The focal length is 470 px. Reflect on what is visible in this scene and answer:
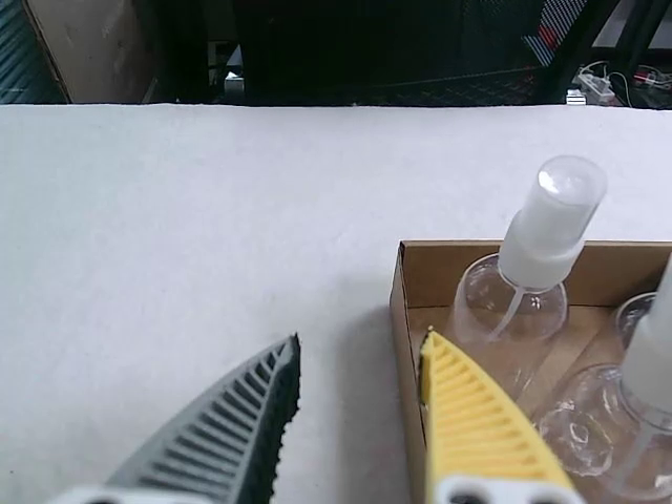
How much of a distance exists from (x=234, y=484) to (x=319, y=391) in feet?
0.584

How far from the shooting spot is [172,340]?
0.914 feet

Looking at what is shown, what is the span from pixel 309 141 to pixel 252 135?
51mm

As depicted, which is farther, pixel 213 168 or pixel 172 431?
pixel 213 168

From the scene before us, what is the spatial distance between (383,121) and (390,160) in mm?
60

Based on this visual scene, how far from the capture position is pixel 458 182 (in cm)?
38.2

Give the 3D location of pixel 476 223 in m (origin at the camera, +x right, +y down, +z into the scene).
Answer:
(0.103, -0.023, 0.351)

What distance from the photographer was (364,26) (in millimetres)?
597

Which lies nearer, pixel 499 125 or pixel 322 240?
pixel 322 240

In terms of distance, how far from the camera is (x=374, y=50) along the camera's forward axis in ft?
2.031

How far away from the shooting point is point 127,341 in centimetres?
27.7

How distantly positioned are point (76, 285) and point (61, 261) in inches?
1.01

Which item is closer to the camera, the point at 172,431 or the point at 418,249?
the point at 172,431

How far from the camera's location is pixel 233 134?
16.70 inches

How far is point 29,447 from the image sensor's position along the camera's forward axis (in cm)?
23.5

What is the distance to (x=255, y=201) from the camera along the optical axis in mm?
365

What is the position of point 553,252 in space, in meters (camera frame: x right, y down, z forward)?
(0.070, 0.000, 0.153)
